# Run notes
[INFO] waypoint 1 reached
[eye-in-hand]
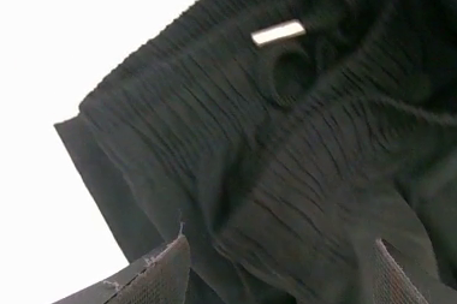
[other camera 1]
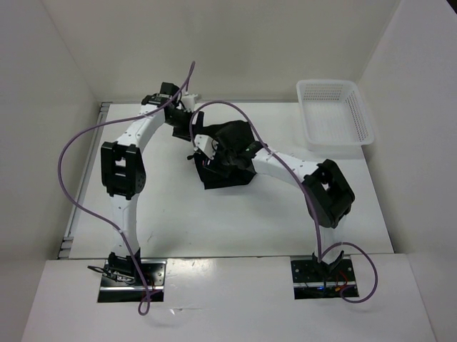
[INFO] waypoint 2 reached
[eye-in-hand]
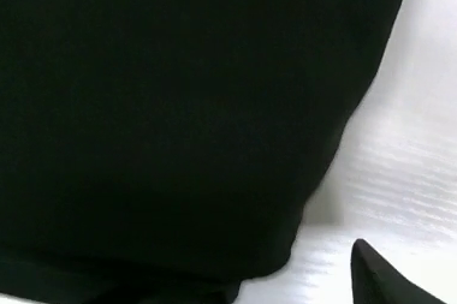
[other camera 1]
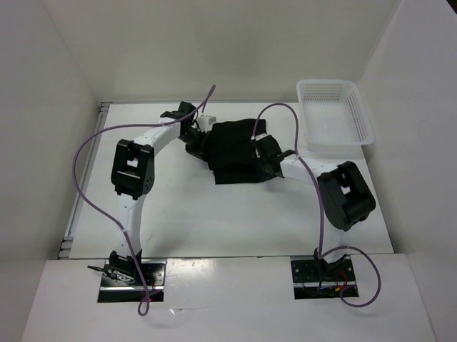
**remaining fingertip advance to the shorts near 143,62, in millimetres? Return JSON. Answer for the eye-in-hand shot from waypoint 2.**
{"estimate_mm": 32}

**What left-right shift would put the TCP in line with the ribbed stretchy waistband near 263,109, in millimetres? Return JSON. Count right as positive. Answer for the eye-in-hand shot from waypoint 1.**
{"right_mm": -8}

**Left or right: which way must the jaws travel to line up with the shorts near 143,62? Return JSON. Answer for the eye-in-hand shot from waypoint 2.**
{"estimate": "left"}

